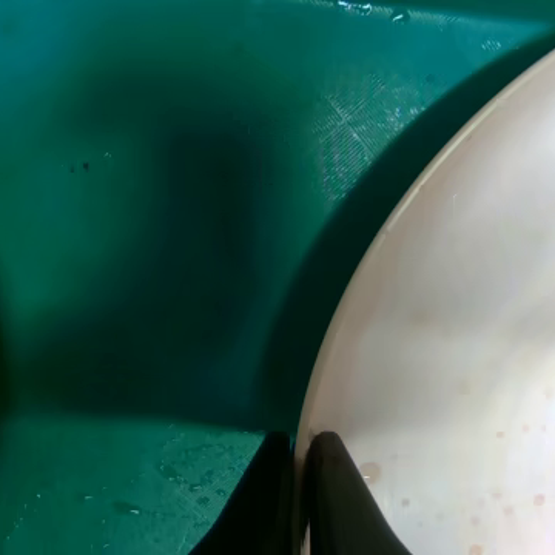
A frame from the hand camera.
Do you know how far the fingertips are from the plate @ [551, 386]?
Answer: 5.6 centimetres
